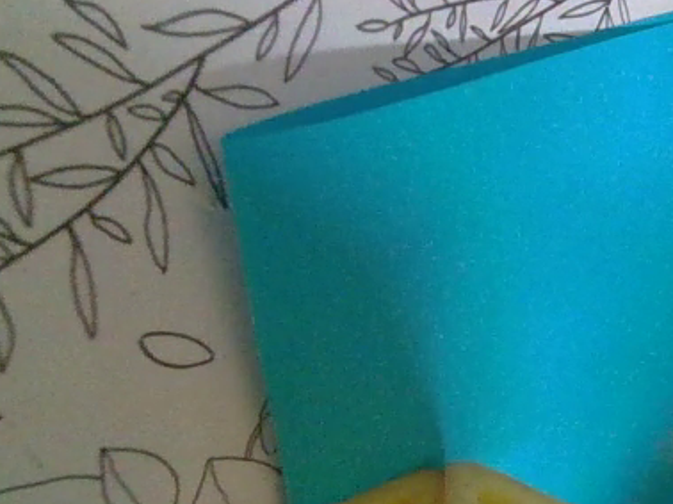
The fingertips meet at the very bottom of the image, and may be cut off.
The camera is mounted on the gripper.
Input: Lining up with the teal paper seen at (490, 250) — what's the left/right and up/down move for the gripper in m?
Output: Move 0.005 m right and 0.034 m up to align with the teal paper seen at (490, 250).
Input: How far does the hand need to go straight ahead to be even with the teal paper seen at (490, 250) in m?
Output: 0.007 m from the fingertips.
